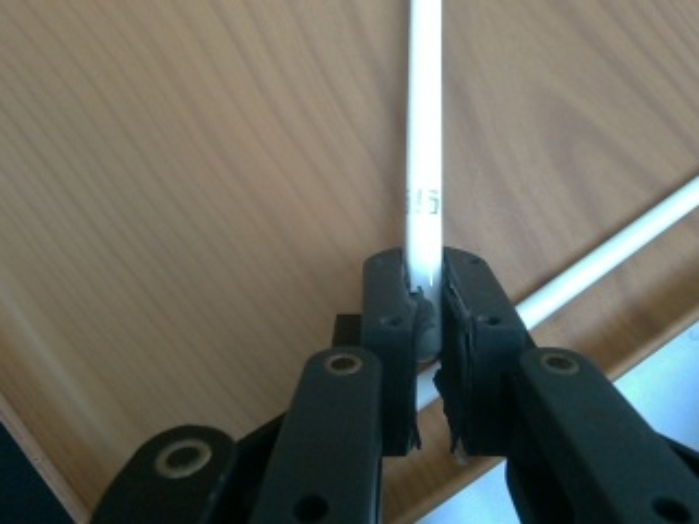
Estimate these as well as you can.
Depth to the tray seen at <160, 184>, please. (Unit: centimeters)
11.6
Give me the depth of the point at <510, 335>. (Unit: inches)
2.8
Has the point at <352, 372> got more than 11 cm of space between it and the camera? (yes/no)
No.
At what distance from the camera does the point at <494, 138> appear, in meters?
0.113
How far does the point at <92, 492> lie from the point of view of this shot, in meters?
0.115
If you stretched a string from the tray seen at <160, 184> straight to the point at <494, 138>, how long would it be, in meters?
0.081
